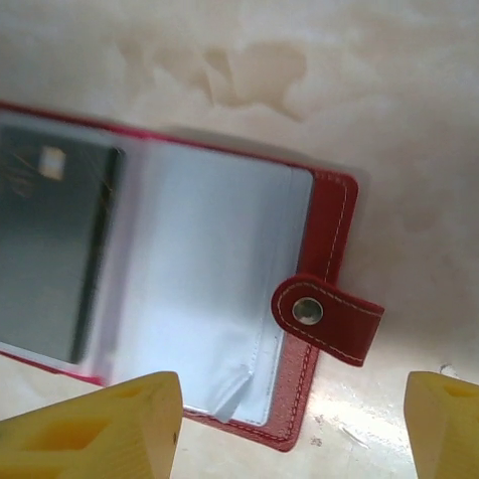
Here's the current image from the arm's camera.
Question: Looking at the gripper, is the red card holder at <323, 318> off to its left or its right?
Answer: I'd say right.

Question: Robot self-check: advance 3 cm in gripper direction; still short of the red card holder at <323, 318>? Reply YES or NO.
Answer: YES

